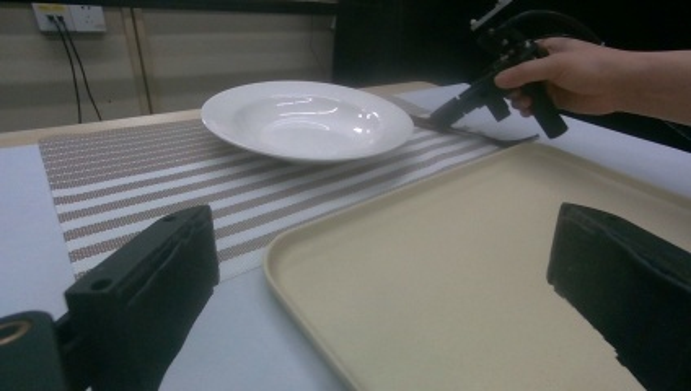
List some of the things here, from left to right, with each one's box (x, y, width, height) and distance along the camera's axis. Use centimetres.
1. striped placemat: [39, 121, 458, 158]; 27.8 cm
2. white plate: [200, 81, 214, 82]; 41.2 cm
3. beige tray: [264, 145, 427, 246]; 22.4 cm

